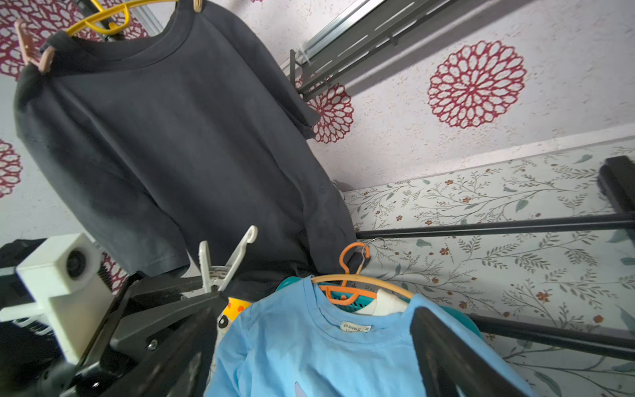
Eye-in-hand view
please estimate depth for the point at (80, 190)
approx. 292 millimeters
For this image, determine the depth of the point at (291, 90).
approx. 488 millimeters
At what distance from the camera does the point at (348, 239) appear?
approx. 528 millimeters
